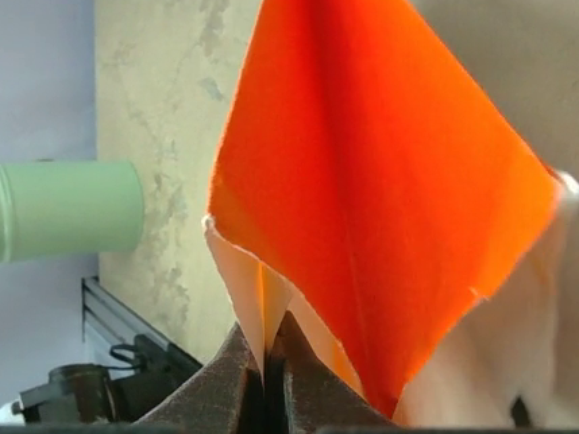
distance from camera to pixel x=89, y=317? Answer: About 81 cm.
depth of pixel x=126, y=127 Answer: About 66 cm.
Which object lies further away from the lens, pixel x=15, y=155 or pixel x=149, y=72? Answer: Pixel x=15, y=155.
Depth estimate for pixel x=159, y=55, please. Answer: About 58 cm.
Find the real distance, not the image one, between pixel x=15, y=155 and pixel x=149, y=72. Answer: About 24 cm.
